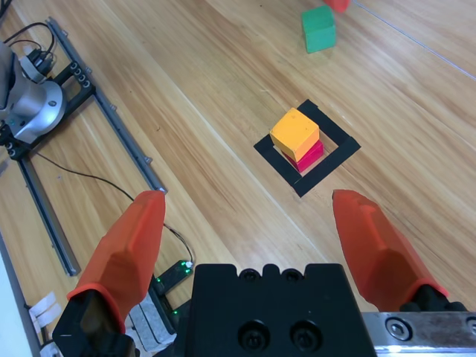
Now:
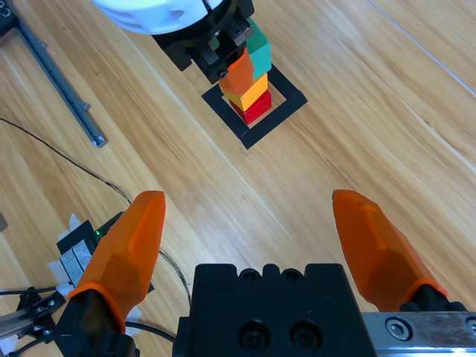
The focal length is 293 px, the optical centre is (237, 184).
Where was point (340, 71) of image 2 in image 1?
[393, 114]
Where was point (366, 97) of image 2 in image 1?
[424, 140]
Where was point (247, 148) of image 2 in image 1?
[300, 196]
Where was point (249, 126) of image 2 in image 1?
[301, 174]
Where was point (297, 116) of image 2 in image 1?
[351, 163]
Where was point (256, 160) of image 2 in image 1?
[310, 208]
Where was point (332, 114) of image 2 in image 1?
[388, 160]
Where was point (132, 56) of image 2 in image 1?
[188, 112]
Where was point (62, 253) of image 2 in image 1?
hidden
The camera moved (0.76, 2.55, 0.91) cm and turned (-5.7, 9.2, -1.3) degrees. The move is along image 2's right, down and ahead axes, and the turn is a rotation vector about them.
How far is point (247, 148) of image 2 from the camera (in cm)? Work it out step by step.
Same point in image 1: (300, 196)
Lens distortion: small
Corrected for the turn = (300, 196) rotated by (5.7, -9.2, 1.3) degrees = (252, 168)
Shift in y = 168 - 148 = 20 px
Pixels from centre = 168 - 184 = -16 px
Depth = (focal length * move down - pixels from centre * move ahead) / shift = (293 * 2.55 - (-16) * 0.91) / 20 = (747.15 - (-14.56)) / 20 = 761.71 / 20 = 38.1 cm
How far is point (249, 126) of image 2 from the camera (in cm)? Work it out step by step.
Same point in image 1: (301, 174)
Lens distortion: small
Corrected for the turn = (301, 174) rotated by (5.7, -9.2, 1.3) degrees = (254, 146)
Shift in y = 146 - 126 = 20 px
Pixels from centre = 146 - 184 = -38 px
Depth = (focal length * move down - pixels from centre * move ahead) / shift = (293 * 2.55 - (-38) * 0.91) / 20 = (747.15 - (-34.58)) / 20 = 781.73 / 20 = 39.1 cm
